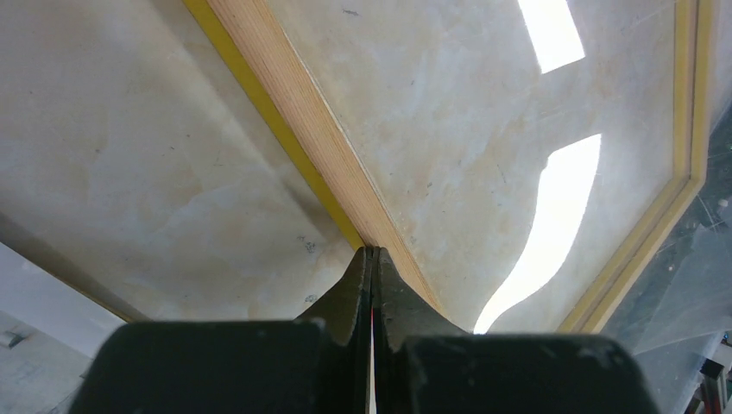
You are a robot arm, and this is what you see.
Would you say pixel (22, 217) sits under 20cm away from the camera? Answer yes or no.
yes

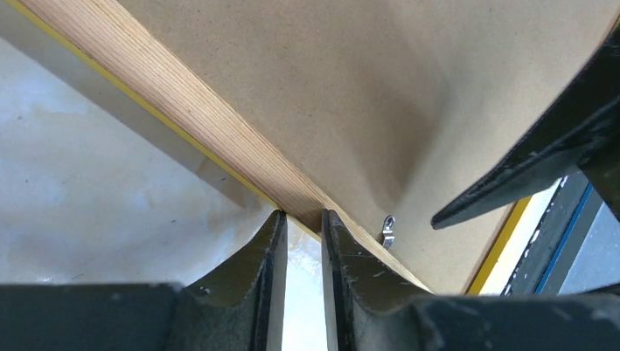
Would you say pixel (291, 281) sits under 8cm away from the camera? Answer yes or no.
no

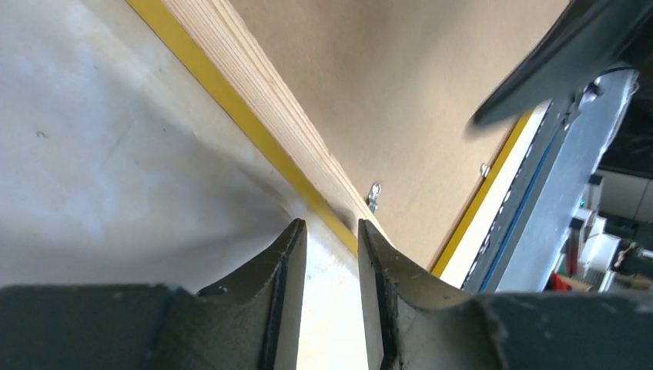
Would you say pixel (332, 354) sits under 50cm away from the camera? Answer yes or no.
yes

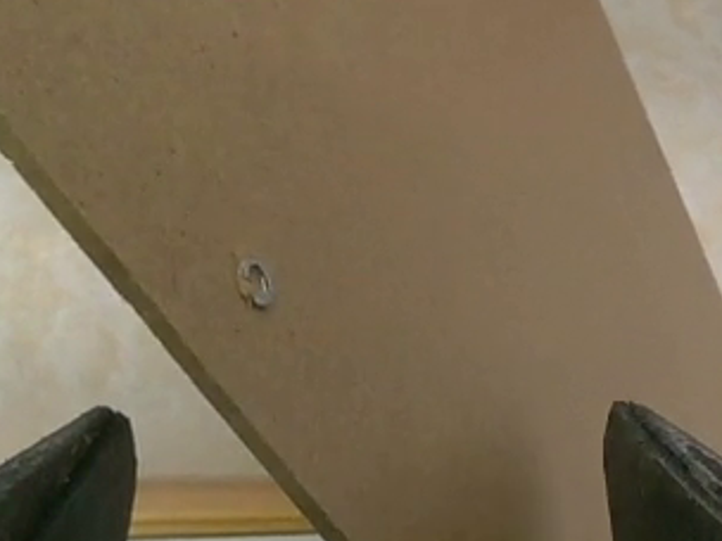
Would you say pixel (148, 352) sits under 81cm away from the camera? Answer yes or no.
yes

